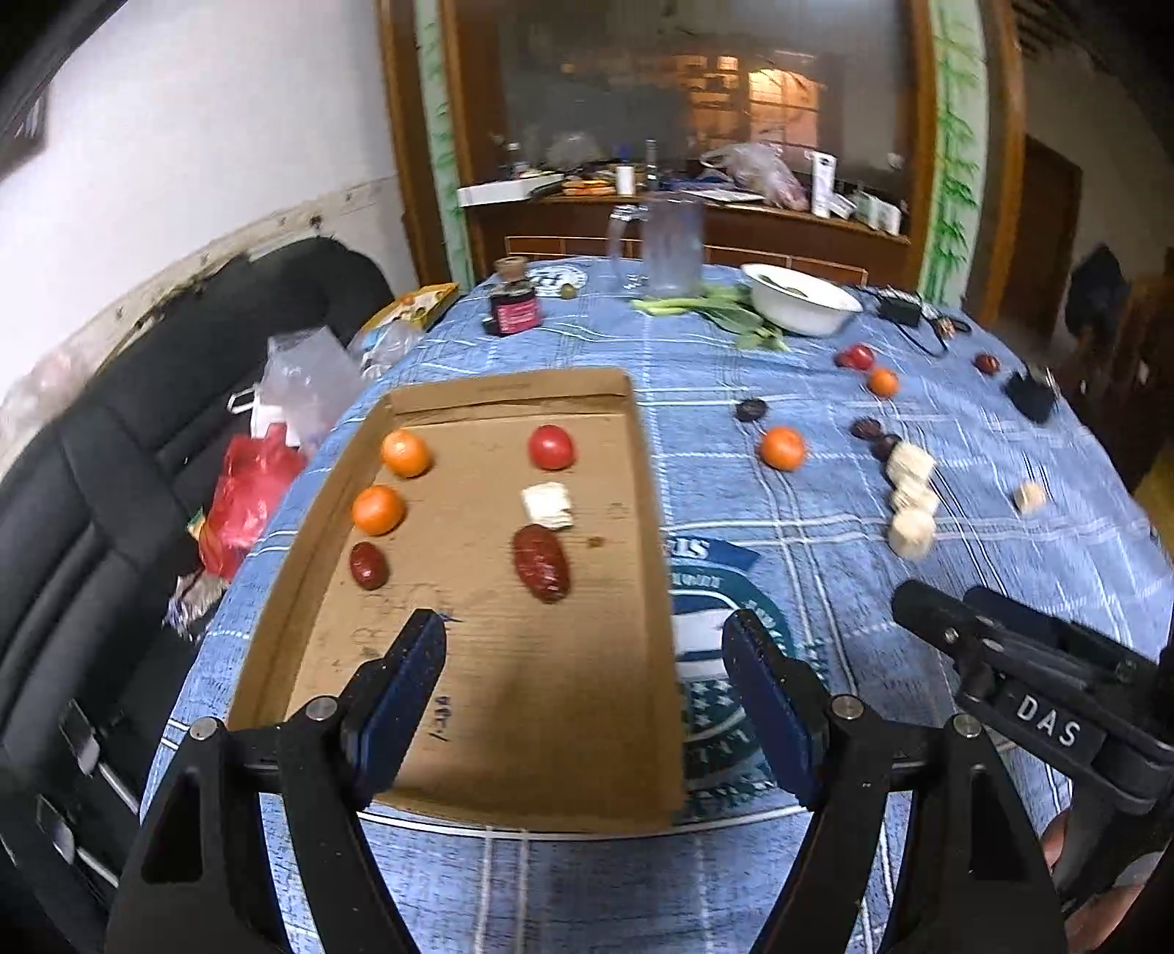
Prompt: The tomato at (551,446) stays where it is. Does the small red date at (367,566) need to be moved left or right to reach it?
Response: right

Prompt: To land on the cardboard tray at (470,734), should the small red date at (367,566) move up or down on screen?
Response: down

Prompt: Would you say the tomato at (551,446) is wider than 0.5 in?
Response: Yes

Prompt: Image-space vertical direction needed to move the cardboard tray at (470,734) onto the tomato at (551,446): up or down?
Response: up

